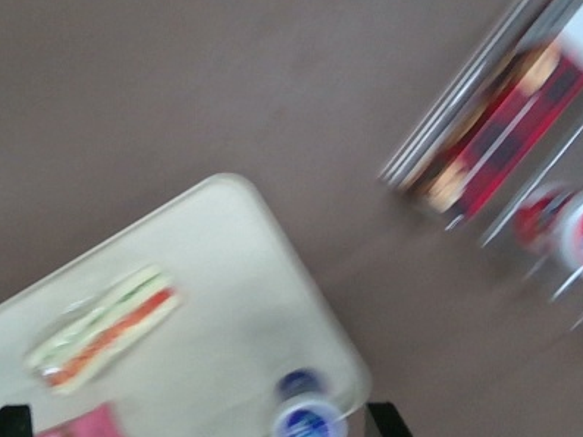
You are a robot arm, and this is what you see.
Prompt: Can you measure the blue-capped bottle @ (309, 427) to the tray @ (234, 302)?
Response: 0.137m

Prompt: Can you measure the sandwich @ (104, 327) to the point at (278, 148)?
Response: 0.238m

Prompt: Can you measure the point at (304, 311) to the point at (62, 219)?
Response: 0.254m

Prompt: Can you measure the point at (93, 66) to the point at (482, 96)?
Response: 0.361m

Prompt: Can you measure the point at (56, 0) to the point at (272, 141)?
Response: 0.246m

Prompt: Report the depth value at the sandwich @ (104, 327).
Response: 0.529m

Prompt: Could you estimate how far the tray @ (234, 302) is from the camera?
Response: 0.550m

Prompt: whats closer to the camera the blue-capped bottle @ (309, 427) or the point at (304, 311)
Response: the blue-capped bottle @ (309, 427)

